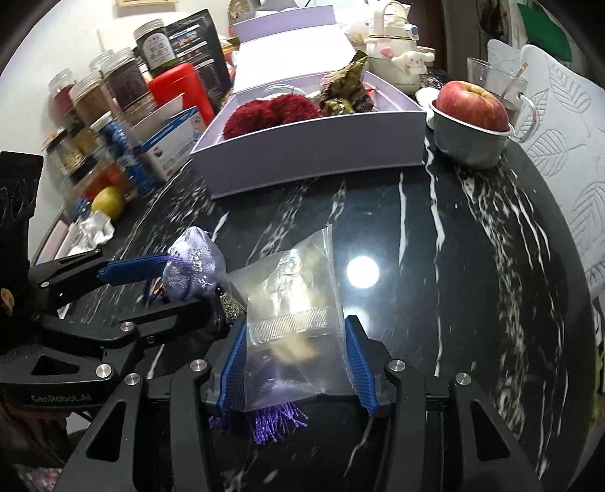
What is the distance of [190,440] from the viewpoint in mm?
40

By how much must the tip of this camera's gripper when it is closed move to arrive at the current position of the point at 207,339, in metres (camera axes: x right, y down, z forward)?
(-0.061, 0.017, 0.010)

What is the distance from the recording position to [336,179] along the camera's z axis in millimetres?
204

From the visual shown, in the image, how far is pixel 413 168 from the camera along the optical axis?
0.637ft

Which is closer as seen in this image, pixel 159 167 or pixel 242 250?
pixel 242 250

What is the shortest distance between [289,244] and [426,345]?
0.117 m

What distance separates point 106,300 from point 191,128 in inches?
10.92

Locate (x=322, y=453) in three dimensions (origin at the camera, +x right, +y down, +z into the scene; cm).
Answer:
(1.3, 10.2, 8.9)

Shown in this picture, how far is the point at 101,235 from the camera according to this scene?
0.242 m

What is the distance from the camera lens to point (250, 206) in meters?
0.209

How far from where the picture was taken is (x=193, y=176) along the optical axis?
0.278m

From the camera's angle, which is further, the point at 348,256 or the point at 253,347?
the point at 348,256

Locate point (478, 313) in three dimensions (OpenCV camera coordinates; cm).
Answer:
(11.2, 3.4, 11.0)

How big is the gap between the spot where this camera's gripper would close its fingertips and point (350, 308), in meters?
0.031

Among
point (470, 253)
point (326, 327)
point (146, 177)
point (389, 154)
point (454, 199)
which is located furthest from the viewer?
point (146, 177)

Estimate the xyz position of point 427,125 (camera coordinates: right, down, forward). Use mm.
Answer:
(165, -170, 228)

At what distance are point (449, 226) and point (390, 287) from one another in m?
0.073

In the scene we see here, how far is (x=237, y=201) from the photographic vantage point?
0.218 metres

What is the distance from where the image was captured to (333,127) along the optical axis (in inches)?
6.71

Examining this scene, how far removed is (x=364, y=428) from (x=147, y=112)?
45.6 cm

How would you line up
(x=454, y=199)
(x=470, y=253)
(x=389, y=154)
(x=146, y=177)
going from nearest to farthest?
(x=470, y=253) → (x=454, y=199) → (x=389, y=154) → (x=146, y=177)

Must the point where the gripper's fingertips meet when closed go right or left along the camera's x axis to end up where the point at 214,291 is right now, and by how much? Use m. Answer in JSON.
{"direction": "left", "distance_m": 0.044}

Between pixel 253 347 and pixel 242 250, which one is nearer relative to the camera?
pixel 253 347

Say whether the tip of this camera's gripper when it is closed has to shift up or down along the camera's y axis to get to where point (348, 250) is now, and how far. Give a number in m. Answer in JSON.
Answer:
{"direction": "up", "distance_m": 0.042}

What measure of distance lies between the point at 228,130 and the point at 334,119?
0.109 metres

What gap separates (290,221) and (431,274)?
11.3 cm

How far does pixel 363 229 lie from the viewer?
16.5 centimetres
